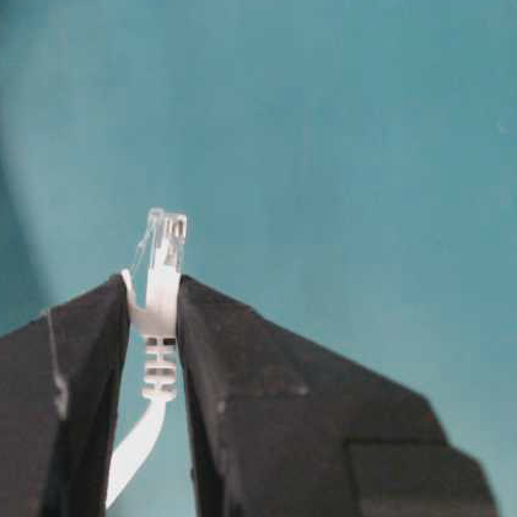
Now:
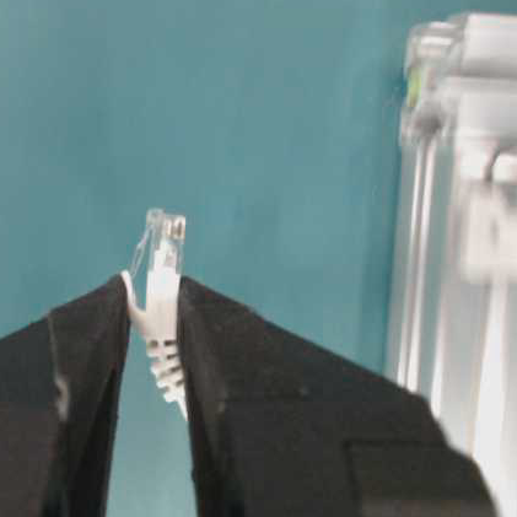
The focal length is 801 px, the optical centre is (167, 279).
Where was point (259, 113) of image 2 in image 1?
out of view
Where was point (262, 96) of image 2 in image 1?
out of view
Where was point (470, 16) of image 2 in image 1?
out of view
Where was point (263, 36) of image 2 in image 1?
out of view
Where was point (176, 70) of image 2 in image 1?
out of view
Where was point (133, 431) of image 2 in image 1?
out of view
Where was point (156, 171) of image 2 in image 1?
out of view
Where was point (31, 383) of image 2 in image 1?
on the gripper
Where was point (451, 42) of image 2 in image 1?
out of view
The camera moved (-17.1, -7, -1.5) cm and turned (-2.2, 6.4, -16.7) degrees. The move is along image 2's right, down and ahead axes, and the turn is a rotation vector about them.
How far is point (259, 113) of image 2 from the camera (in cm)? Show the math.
Same point in image 1: out of view, so can't triangulate
Estimated depth ~ 21.7 cm
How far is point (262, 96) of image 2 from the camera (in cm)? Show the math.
Same point in image 1: out of view, so can't triangulate
Estimated depth ~ 21.6 cm
